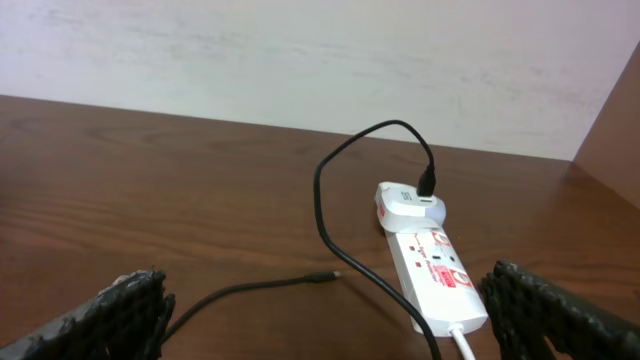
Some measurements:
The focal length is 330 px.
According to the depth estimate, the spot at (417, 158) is 56.7 centimetres from the camera.
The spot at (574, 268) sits 36.9 centimetres from the camera.
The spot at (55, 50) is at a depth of 53.8 centimetres.
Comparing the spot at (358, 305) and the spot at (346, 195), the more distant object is the spot at (346, 195).
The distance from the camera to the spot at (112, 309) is 7.0 centimetres.
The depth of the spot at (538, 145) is 62.7 centimetres.
